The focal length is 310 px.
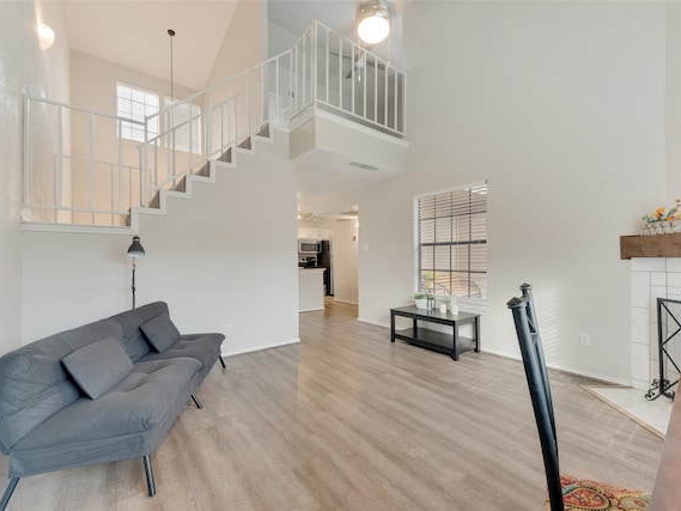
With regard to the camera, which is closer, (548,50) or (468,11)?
(548,50)

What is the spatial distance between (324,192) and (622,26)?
4.39m

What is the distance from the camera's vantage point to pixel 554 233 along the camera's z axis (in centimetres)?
311

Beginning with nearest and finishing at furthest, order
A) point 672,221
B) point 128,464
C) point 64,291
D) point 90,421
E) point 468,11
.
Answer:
point 90,421
point 128,464
point 672,221
point 64,291
point 468,11

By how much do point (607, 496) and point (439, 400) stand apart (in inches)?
56.7

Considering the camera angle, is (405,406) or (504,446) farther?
(405,406)

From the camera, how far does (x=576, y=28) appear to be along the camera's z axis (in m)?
2.93

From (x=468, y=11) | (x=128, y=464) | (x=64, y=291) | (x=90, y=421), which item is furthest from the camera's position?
(x=468, y=11)

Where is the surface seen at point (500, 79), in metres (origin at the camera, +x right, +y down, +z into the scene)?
(1.85, -2.02, 3.53)

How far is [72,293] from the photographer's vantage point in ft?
9.55

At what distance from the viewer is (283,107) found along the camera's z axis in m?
5.66

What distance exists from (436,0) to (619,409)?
513cm

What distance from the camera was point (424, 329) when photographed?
449cm

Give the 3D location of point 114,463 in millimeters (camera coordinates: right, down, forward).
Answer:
(-1324, 1222, 1874)

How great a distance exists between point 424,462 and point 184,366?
5.50 ft

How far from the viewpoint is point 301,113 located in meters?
3.90

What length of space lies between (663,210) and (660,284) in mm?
602

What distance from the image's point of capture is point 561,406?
7.80ft

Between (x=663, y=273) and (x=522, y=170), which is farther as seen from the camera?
(x=522, y=170)

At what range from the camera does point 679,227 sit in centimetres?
230

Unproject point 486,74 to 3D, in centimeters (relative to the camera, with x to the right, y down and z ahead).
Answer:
(175, -216, 368)

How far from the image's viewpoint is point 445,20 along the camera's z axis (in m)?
4.14

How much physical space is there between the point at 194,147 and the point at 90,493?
6.96 metres
